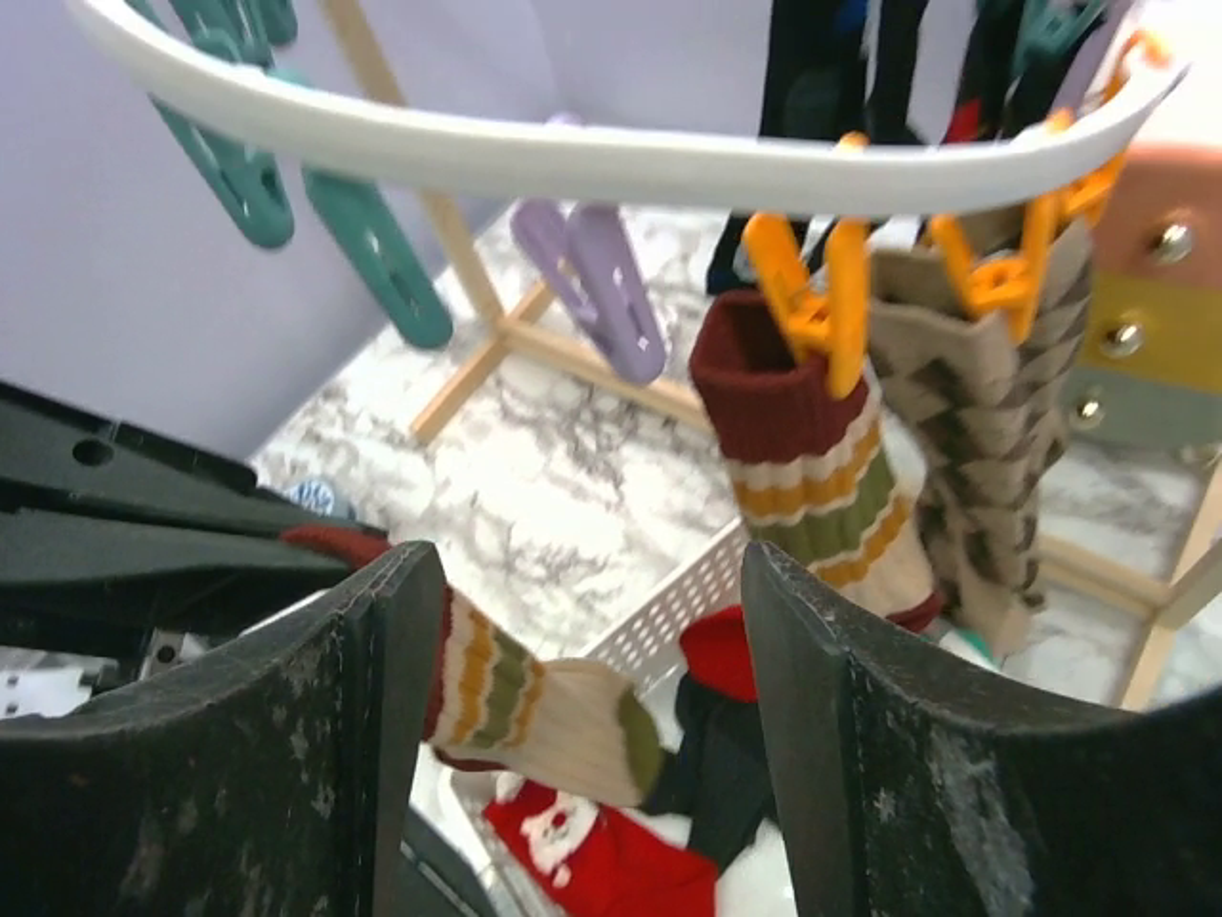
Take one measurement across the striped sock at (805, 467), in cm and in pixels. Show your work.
Physical span ≈ 5.2 cm
Opposite edges: (736, 493), (881, 440)
Apparent span = √((881 - 736)² + (493 - 440)²) = 154 px
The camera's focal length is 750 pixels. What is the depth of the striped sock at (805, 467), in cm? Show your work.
Depth = focal length · physical span / apparent span = 750 · 5.2 / 154 = 25.3 cm
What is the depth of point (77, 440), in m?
0.195
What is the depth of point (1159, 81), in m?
0.192
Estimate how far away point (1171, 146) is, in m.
0.377
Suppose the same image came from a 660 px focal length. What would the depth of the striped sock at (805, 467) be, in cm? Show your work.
Depth = focal length · physical span / apparent span = 660 · 5.2 / 154 = 22.3 cm
